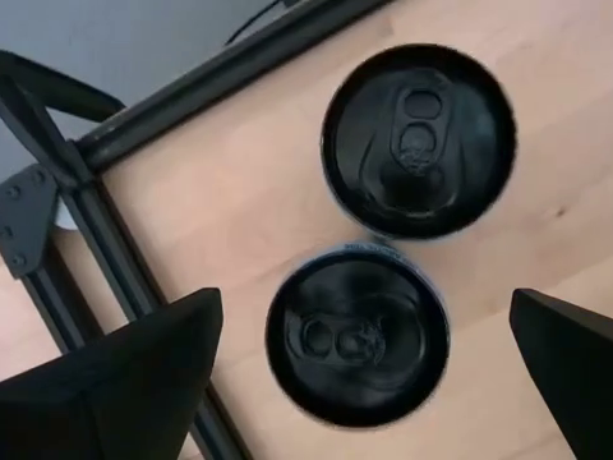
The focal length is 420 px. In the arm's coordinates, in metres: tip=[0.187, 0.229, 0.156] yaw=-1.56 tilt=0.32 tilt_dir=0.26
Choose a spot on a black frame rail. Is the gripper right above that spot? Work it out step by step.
Black frame rail: at (156, 115)
Spot straight below the gripper: (376, 298)
Offset right in the image: about -0.139 m
Offset up in the image: about 0.089 m
Image right, in the arm's axes = (cos(yaw), sin(yaw)) = (cos(-1.56), sin(-1.56)) = (0.011, -1.000)
Image up, in the arm's axes = (-sin(yaw), cos(yaw)) = (1.000, 0.011)
Move = offset right * image right + offset up * image up = -0.139 * (0.011, -1.000) + 0.089 * (1.000, 0.011) = (0.087, 0.140) m
Goal = tip + move = (0.187, 0.229) + (0.087, 0.140) = (0.274, 0.369) m
Length of the move = sqrt(0.087^2 + 0.140^2) = 0.165 m
Lined up (within 0.02 m)? 0.165 >= 0.02, so no
